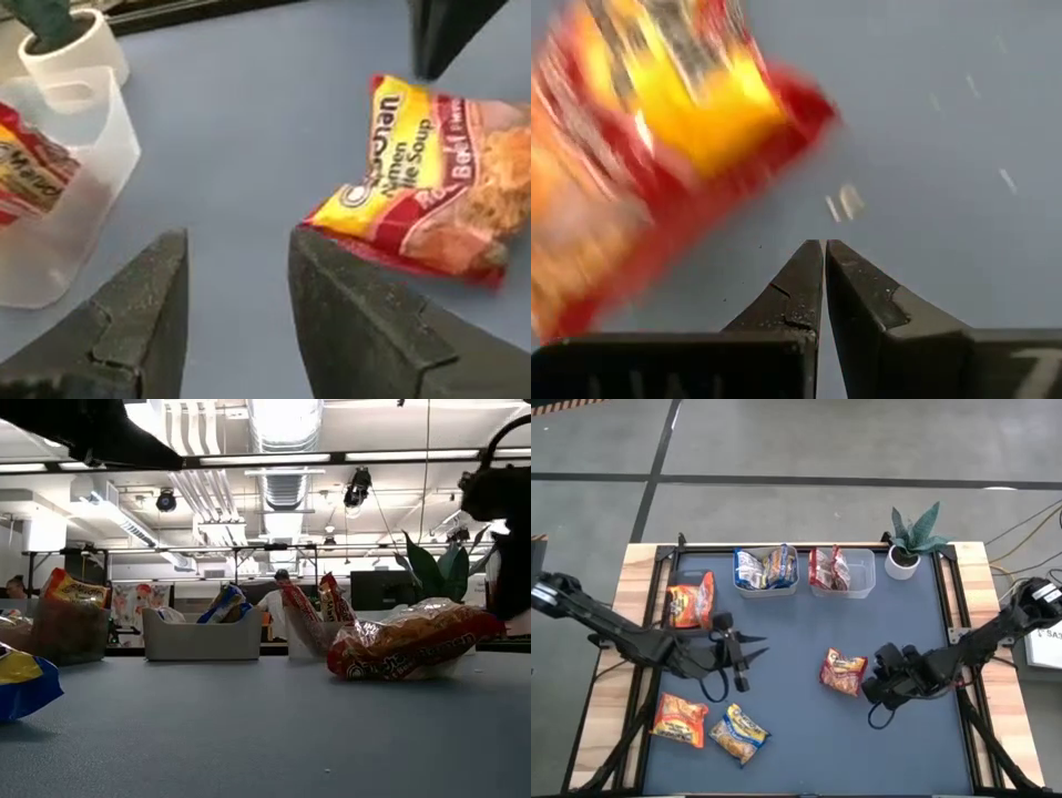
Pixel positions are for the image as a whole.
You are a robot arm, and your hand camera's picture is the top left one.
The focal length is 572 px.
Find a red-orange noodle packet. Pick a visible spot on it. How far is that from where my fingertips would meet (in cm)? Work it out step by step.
Where the fingertips would meet: at (240, 253), depth ~ 11.0 cm
Red-orange noodle packet: at (447, 175), depth ~ 30.2 cm
Forward = object depth - fingertip depth = 30.2 - 11.0 = 19.2 cm
Right of the fingertips ~ 12.8 cm
Down from the fingertips ~ -0.8 cm
Total distance = sqrt(forward**2 + right**2 + down**2) = sqrt(19.2**2 + 12.8**2 + (-0.8)**2) = 23.1 cm
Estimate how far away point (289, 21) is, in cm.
60.2
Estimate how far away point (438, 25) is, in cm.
36.2
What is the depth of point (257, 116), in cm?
49.3
